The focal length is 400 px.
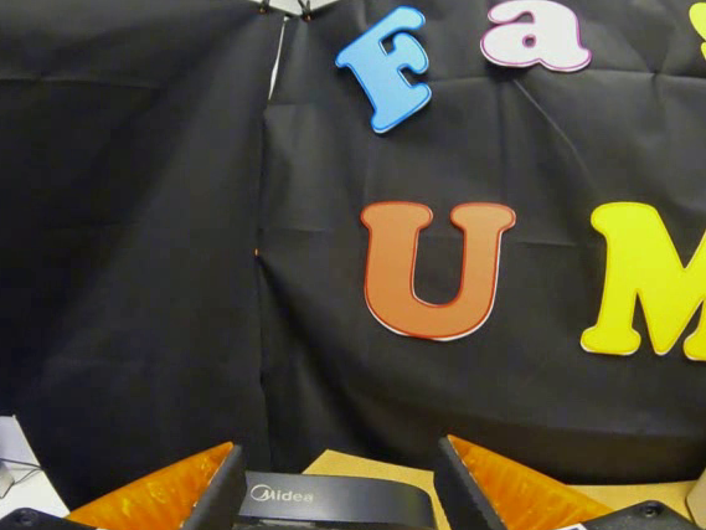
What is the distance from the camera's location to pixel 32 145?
0.571 m

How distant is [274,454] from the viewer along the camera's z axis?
3.096ft

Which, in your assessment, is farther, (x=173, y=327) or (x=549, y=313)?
(x=173, y=327)

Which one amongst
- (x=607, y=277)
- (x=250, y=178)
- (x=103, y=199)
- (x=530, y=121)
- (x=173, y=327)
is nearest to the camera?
(x=607, y=277)

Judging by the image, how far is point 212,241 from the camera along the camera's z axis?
36.07 inches

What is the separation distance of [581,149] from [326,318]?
0.642 metres

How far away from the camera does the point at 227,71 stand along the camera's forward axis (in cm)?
89.3

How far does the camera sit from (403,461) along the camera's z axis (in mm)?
722

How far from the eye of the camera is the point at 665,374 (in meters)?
0.461

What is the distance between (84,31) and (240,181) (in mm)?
610

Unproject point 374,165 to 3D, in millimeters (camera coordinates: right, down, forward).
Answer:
(48, -255, 861)

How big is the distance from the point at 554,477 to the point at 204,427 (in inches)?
32.28

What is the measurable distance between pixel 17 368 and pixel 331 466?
2.402ft

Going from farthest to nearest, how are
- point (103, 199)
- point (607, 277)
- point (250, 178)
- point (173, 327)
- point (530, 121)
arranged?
point (250, 178), point (173, 327), point (103, 199), point (530, 121), point (607, 277)

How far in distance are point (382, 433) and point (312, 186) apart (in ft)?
2.167

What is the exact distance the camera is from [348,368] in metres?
0.803

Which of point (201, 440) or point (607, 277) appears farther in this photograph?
point (201, 440)

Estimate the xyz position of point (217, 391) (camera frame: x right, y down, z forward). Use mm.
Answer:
(-341, 361, 903)

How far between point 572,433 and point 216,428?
0.824 m

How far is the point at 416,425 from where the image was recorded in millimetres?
709

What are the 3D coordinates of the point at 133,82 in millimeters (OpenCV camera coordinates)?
(-499, -483, 709)

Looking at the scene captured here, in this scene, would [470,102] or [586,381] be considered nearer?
[586,381]

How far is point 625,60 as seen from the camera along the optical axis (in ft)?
1.588
